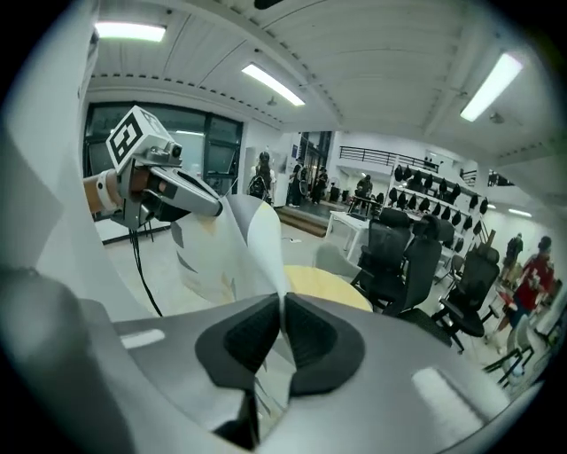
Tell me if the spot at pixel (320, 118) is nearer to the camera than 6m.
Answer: Yes.
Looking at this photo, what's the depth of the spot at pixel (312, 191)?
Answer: Looks like 5.73m.
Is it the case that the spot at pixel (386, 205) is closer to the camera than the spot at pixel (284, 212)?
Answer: Yes.
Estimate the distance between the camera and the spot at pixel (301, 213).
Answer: Somewhere near 3.95m.
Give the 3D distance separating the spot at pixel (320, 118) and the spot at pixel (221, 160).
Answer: Estimated: 2.78m.
